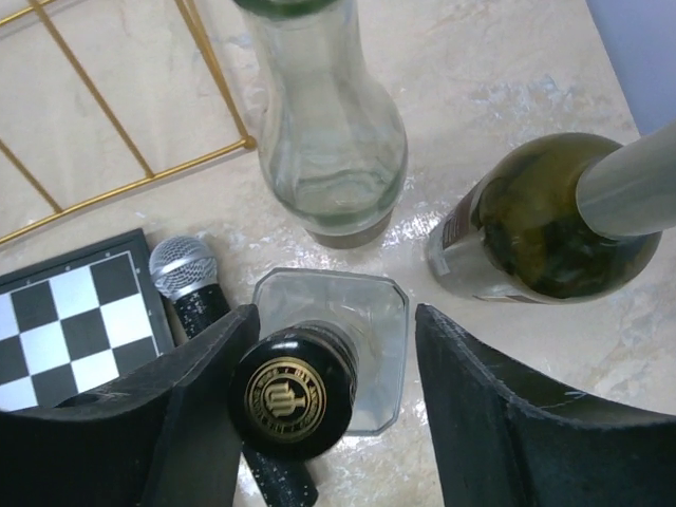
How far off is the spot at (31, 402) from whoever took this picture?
36.7 centimetres
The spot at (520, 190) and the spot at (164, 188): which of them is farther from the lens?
the spot at (164, 188)
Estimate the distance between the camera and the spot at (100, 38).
41.5 centimetres
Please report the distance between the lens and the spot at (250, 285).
38.5 centimetres
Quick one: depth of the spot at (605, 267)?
17.2 centimetres
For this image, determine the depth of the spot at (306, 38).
11.9 centimetres
